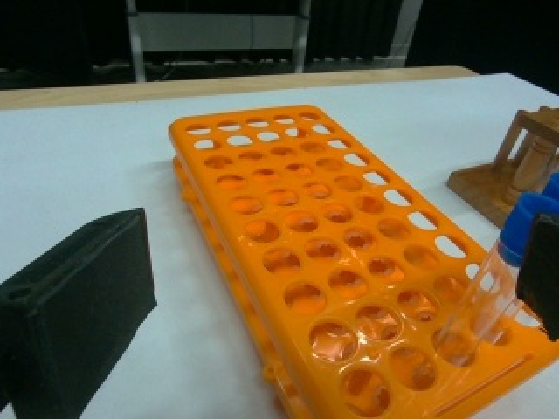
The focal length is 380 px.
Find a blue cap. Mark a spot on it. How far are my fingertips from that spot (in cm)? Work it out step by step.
Where the fingertips would meet: pixel (331, 235), depth ≈ 11.4 cm
Blue cap: pixel (516, 222), depth ≈ 10.6 cm
Forward = object depth − fingertip depth = 10.6 − 11.4 = -0.8 cm
Right of the fingertips ≈ 5.2 cm
Down from the fingertips ≈ -0.4 cm
Straight-line distance = √(forward² + right² + down²) = √((-0.8)² + 5.2² + (-0.4)²) = 5.3 cm
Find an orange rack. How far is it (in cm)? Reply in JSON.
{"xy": [348, 262], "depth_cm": 18.3}
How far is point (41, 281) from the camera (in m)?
0.06
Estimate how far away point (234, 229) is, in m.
0.19
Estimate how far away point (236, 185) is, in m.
0.22
